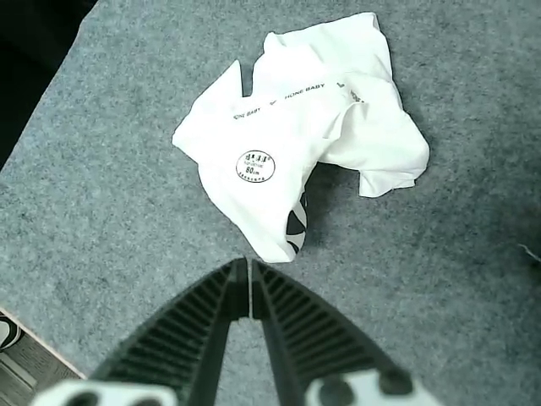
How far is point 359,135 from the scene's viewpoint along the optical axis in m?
0.265

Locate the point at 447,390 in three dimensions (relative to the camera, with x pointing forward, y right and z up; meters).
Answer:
(0.269, 0.126, -0.131)

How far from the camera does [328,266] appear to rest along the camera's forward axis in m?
0.300

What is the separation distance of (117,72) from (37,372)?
3.680 ft

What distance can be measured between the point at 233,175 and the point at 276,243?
0.179ft

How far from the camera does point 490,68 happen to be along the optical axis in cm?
29.4

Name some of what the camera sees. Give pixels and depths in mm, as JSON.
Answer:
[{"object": "white shirt", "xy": [296, 145], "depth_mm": 244}]

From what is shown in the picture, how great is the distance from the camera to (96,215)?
0.351m

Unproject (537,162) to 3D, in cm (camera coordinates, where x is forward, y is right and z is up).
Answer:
(27.9, 19.6, 3.0)

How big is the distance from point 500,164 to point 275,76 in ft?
0.601

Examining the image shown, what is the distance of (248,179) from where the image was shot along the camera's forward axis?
0.824ft

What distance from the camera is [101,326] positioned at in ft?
1.094

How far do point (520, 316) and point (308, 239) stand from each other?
15.7 cm

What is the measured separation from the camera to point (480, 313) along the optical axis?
0.895 feet

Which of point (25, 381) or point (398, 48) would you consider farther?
point (25, 381)

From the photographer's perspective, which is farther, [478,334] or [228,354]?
[228,354]

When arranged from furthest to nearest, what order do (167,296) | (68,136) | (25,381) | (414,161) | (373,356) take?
1. (25,381)
2. (68,136)
3. (167,296)
4. (414,161)
5. (373,356)

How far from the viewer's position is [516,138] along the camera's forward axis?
0.932 feet
